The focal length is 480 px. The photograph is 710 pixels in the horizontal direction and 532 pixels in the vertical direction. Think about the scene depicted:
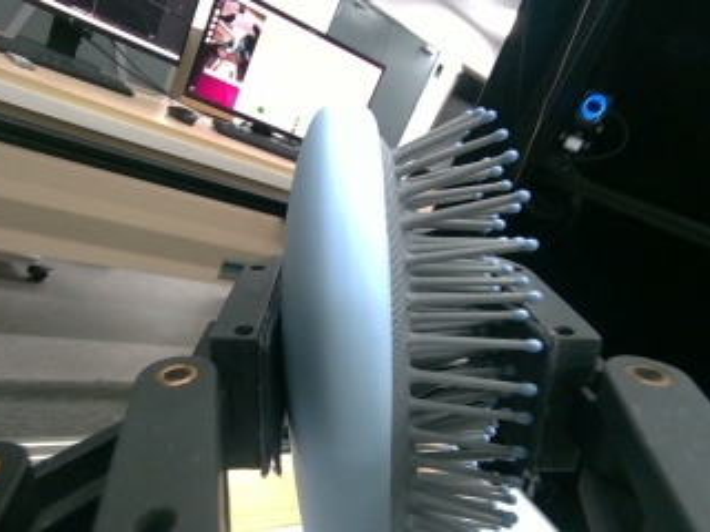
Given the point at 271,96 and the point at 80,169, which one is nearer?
the point at 80,169

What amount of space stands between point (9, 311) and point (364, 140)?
5.663 feet

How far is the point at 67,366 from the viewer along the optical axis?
1340 mm

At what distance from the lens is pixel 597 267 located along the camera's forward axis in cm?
131.7

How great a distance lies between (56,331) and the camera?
57.01 inches

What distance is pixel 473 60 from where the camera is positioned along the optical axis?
17.154 ft

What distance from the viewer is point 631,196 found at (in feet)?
4.096

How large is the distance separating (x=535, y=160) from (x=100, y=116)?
1.121 metres

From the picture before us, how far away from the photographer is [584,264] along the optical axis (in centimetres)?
135.0

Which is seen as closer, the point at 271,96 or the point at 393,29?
the point at 271,96

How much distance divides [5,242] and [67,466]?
135.1 centimetres

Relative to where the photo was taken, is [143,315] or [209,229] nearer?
[209,229]

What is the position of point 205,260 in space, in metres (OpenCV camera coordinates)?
(-0.448, -0.017, 1.421)

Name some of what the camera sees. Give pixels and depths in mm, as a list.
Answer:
- hairbrush (340, 333): 74 mm

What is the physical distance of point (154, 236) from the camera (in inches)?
51.59

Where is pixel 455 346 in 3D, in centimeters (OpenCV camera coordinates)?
(1.8, 1.4, 8.5)

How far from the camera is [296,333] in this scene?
0.080 metres

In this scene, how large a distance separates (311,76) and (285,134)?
0.213 metres
